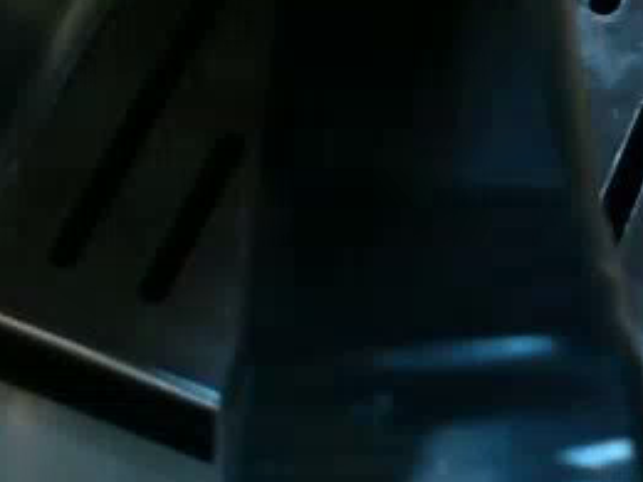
Weighing the spot at [65, 231] against the spot at [572, 280] for camera distance, the nearer is the spot at [572, 280].
Given the spot at [525, 325] and the spot at [92, 191], the farther one from the lens is the spot at [92, 191].
The spot at [92, 191] and the spot at [525, 325] are 17.0 cm apart.
Seen from the camera, the spot at [213, 134] lies at a depth of 25.6 cm.
Comparing the spot at [196, 292] and the spot at [327, 292], the smaller distance from the camera belongs to the spot at [327, 292].
As the crow flies, the spot at [196, 292] to the spot at [213, 134] is 3.0 cm.
The actual distance between the spot at [65, 231] and the spot at [327, 292] is close to 16.1 cm.
